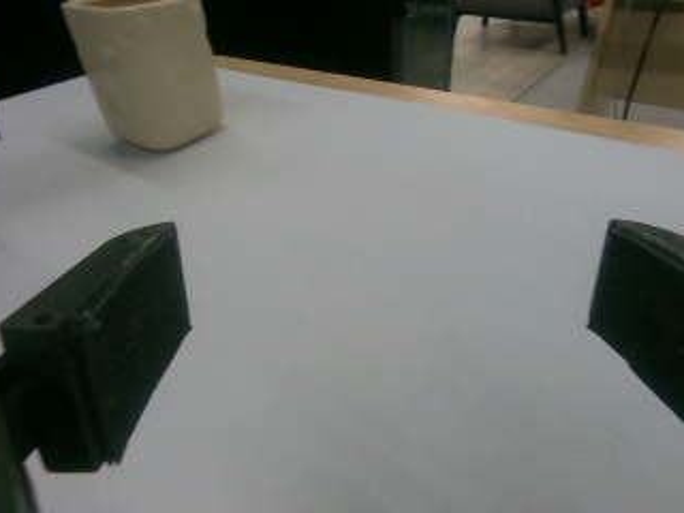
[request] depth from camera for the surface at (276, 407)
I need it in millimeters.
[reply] Depth: 188 mm.
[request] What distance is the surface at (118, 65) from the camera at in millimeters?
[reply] 339 mm.
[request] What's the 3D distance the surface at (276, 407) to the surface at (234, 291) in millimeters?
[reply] I'd say 78 mm.
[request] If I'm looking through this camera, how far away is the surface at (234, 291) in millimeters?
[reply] Its depth is about 247 mm.
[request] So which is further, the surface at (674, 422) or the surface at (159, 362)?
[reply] I think the surface at (674, 422).
